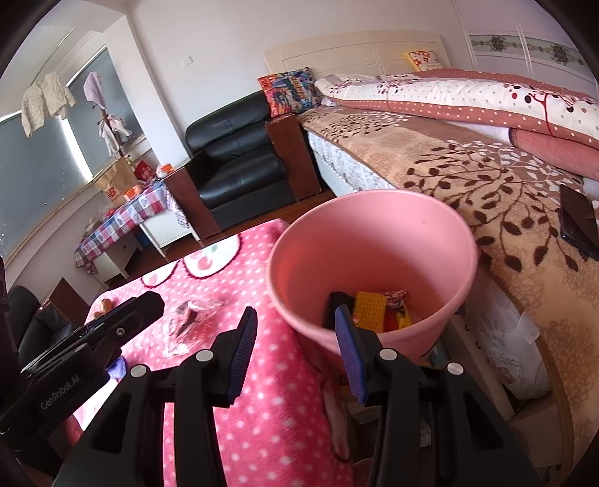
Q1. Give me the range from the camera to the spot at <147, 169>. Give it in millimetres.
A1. 1730 millimetres

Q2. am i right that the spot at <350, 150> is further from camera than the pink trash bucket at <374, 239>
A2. Yes

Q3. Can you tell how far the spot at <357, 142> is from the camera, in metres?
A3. 0.567 metres

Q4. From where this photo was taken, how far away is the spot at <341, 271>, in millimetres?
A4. 351 millimetres

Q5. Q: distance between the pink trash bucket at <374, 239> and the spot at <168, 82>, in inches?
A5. 84.7 inches

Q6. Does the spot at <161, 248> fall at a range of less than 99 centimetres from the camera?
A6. No

